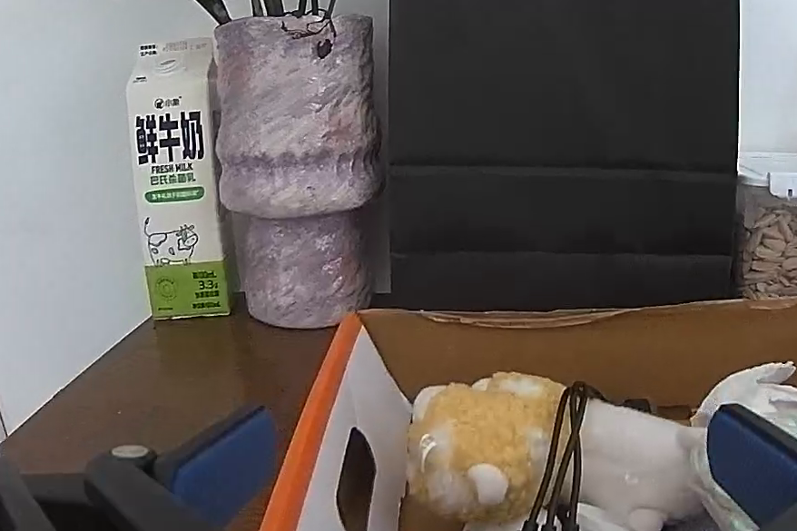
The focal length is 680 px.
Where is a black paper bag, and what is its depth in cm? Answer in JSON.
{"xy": [566, 43], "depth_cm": 46.5}
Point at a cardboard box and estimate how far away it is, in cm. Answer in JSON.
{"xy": [339, 522], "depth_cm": 22.9}
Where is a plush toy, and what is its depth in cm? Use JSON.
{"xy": [476, 439], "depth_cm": 24.4}
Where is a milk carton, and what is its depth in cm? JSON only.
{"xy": [172, 120], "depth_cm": 50.0}
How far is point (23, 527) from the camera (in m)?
0.06
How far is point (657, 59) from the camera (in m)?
0.46
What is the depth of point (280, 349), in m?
0.48
